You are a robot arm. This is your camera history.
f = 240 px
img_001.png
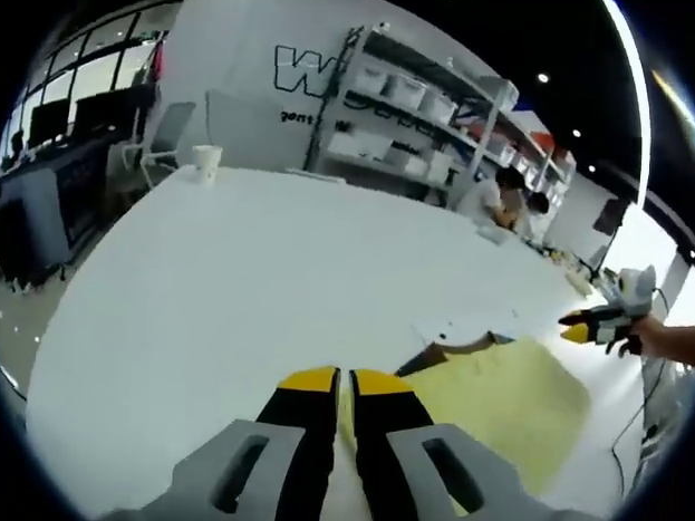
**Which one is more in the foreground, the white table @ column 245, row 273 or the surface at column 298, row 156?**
the white table @ column 245, row 273

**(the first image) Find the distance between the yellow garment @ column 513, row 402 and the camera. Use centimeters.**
18.8 cm

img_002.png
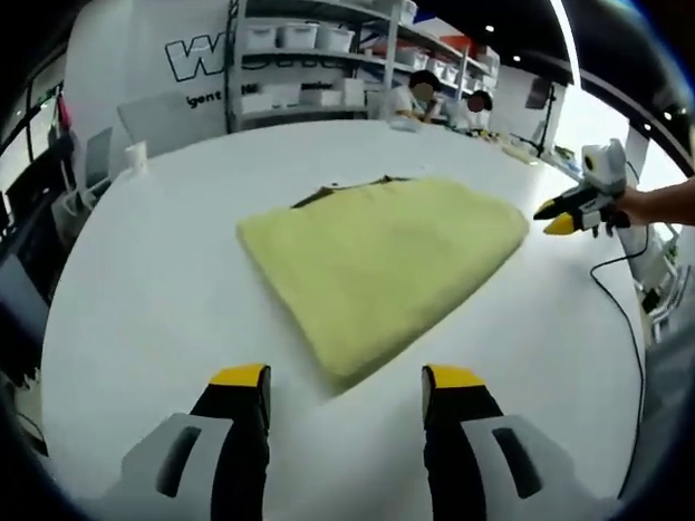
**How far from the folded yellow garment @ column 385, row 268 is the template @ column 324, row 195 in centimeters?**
15.3 cm

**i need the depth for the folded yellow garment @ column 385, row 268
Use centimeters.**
20.6 cm

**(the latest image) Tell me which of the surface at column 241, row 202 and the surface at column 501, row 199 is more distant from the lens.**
the surface at column 501, row 199

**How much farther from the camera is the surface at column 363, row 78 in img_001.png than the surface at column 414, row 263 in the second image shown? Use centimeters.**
119.4 cm

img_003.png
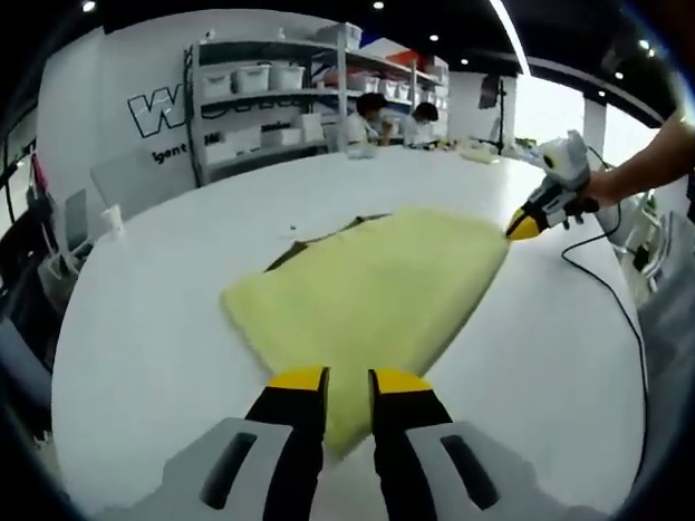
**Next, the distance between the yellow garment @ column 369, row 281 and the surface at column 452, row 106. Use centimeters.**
602.0 cm

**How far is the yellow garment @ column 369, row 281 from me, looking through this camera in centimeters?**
24.7 cm

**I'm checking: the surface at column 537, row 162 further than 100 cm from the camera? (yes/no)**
yes

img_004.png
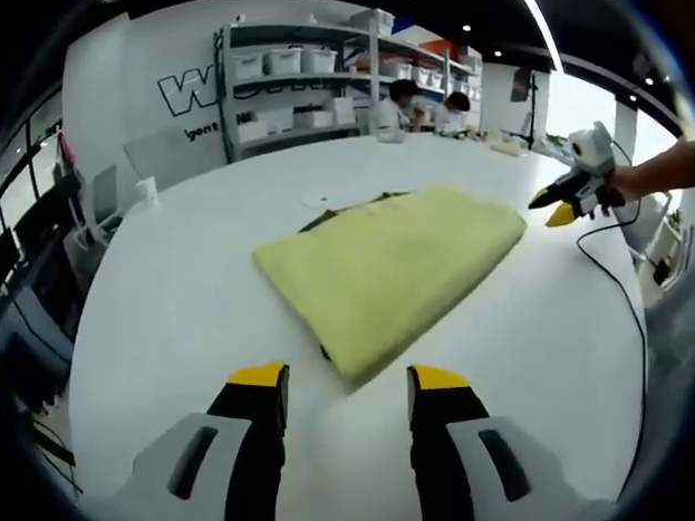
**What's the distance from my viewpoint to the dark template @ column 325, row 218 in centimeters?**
33.9 cm

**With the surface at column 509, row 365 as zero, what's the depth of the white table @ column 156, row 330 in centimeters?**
3.6 cm

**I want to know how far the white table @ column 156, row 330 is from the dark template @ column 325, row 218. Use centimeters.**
26.9 cm

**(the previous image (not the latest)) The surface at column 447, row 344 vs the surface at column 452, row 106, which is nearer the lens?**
the surface at column 447, row 344

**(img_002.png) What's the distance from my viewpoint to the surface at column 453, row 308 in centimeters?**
18.6 cm

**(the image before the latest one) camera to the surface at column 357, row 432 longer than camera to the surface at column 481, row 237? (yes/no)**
no

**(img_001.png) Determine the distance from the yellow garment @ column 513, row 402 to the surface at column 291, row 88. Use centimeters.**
244.0 cm

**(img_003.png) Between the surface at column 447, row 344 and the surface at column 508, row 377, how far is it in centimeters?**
6.5 cm

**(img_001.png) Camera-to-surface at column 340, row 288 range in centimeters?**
29.7 cm

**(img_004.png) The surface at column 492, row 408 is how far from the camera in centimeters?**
12.3 cm

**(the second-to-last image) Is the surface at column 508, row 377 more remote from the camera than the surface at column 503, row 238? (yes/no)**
no

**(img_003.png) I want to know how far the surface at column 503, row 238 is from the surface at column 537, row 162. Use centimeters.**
321.4 cm

